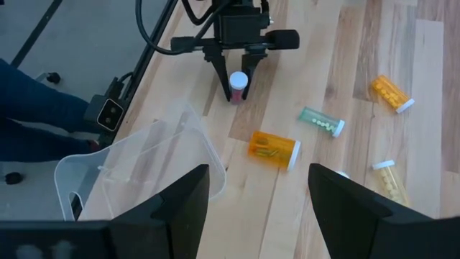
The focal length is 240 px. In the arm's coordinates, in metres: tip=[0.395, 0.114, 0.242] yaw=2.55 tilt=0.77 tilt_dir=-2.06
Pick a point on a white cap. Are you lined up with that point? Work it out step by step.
White cap: at (238, 78)
Going straight down, the gripper lands at: (258, 211)
Error right in the picture ≈ -0.021 m
Error up in the picture ≈ 0.179 m
Picture right, in the arm's axes = (cos(yaw), sin(yaw)) = (cos(2.55), sin(2.55)) = (-0.830, 0.558)
Picture up, in the arm's axes = (-sin(yaw), cos(yaw)) = (-0.558, -0.830)
Move = error right × picture right + error up × picture up = -0.021 × (-0.830, 0.558) + 0.179 × (-0.558, -0.830) = (-0.082, -0.160) m
Target = tip + move = (0.395, 0.114) + (-0.082, -0.160) = (0.313, -0.046) m
Distance to move = √((-0.082)² + (-0.160)²) = 0.180 m
Lined up (within 0.02 m)? 0.180 ≥ 0.02, so no
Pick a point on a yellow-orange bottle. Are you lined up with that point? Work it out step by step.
Yellow-orange bottle: at (275, 150)
Going straight down, the gripper lands at: (258, 211)
Error right in the picture ≈ 0.027 m
Error up in the picture ≈ 0.080 m
Picture right, in the arm's axes = (cos(yaw), sin(yaw)) = (cos(2.55), sin(2.55)) = (-0.830, 0.558)
Picture up, in the arm's axes = (-sin(yaw), cos(yaw)) = (-0.558, -0.830)
Move = error right × picture right + error up × picture up = 0.027 × (-0.830, 0.558) + 0.080 × (-0.558, -0.830) = (-0.067, -0.051) m
Target = tip + move = (0.395, 0.114) + (-0.067, -0.051) = (0.328, 0.063) m
Distance to move = √((-0.067)² + (-0.051)²) = 0.084 m
Lined up (within 0.02 m)? 0.084 ≥ 0.02, so no
